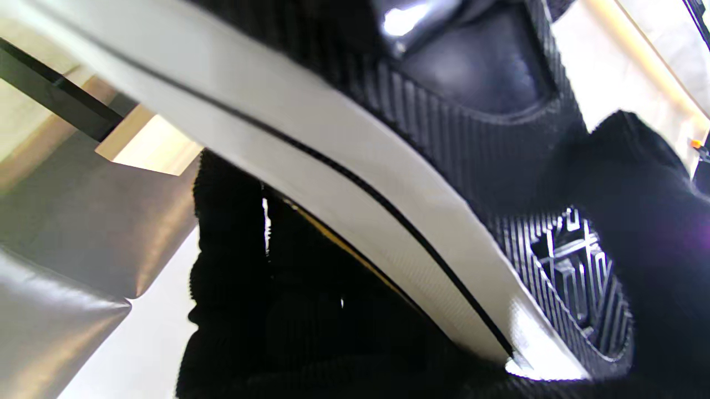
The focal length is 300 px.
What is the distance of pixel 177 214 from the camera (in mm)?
429

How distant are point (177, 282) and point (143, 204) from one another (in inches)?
4.67

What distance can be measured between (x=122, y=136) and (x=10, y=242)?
1.029ft

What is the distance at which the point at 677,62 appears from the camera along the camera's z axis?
2.531 ft

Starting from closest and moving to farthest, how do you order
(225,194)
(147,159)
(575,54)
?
(225,194)
(147,159)
(575,54)

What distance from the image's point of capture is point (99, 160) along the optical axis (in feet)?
1.29

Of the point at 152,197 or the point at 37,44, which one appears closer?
the point at 37,44

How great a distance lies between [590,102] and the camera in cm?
67.0

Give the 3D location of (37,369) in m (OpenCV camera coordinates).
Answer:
(-0.384, 0.205, 0.349)

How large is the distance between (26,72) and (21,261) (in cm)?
31.1

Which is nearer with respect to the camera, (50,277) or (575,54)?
(50,277)

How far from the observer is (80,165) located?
0.39m

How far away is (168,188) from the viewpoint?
1.392 ft

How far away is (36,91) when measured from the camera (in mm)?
191

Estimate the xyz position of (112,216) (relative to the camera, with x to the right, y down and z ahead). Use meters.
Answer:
(-0.333, 0.027, 0.400)

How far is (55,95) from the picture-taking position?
194mm

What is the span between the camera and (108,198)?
39.8cm

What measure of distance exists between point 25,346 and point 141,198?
0.680 ft

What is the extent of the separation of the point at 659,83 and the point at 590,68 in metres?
0.27

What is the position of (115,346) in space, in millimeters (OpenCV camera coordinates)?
(-320, 193, 388)

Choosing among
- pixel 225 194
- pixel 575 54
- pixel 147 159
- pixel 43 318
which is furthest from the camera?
pixel 575 54
